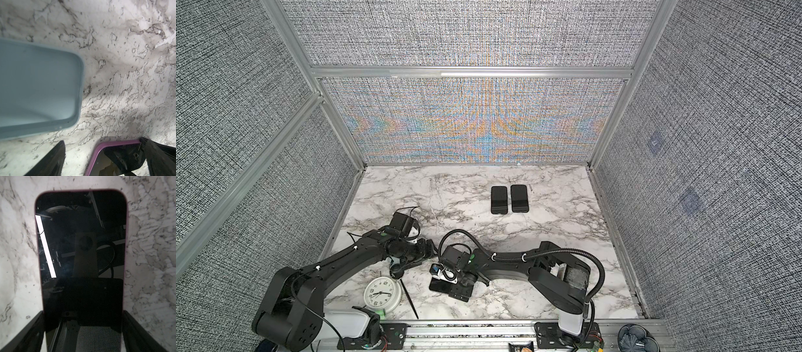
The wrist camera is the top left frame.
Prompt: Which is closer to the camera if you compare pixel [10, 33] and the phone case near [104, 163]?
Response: The closer one is pixel [10, 33].

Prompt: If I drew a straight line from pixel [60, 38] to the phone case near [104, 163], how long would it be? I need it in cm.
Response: 16.9 cm or so.

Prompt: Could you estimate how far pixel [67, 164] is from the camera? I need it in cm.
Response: About 13.6 cm.

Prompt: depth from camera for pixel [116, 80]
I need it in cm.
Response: About 12.1 cm from the camera.

